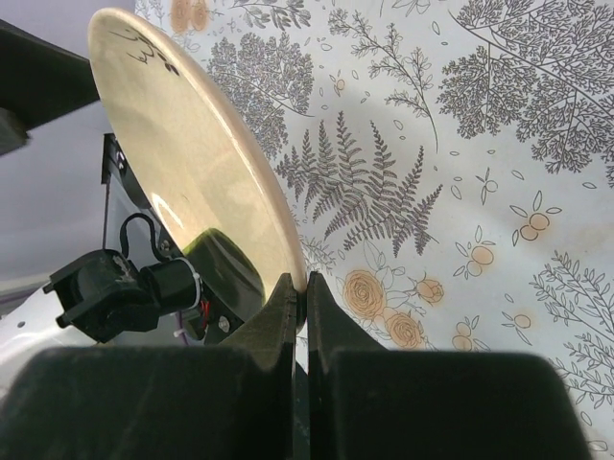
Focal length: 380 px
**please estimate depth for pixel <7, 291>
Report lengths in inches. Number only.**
25.0

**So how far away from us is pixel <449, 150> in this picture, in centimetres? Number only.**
22.9

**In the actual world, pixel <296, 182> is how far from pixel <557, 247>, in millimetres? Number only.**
198

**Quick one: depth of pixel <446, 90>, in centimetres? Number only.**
22.4

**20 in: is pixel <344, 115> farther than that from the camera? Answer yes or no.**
no

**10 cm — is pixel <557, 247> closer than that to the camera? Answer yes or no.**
no

